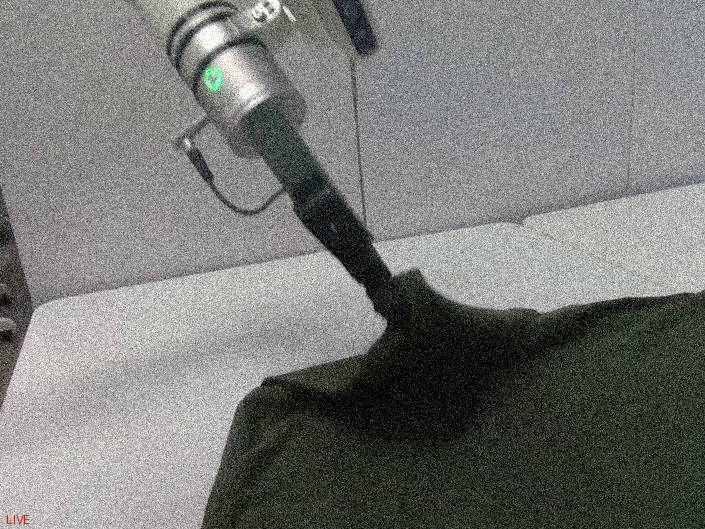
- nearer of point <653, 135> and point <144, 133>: Point <144, 133>.
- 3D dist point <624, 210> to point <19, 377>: 743 mm.
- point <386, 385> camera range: 498 mm.
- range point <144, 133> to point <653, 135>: 684 mm.
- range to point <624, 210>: 911 mm.
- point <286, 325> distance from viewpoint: 654 mm.
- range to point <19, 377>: 597 mm.
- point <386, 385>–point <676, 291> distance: 325 mm.
